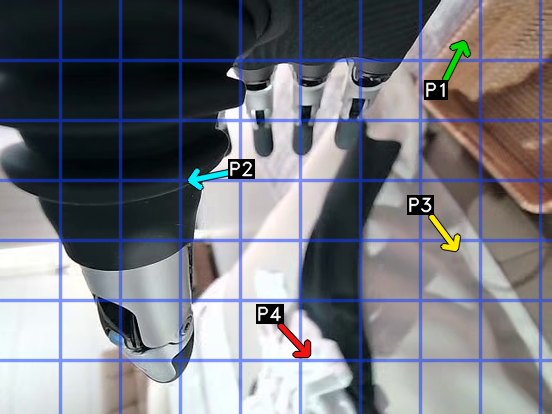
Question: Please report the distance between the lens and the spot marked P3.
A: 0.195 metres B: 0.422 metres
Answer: B

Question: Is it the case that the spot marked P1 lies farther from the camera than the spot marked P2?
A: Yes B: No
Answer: A

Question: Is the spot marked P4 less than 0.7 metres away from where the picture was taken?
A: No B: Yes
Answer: B

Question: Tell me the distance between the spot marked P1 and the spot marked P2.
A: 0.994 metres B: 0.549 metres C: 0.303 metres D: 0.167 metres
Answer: B

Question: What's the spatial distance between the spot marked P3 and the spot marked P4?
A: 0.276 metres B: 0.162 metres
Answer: A

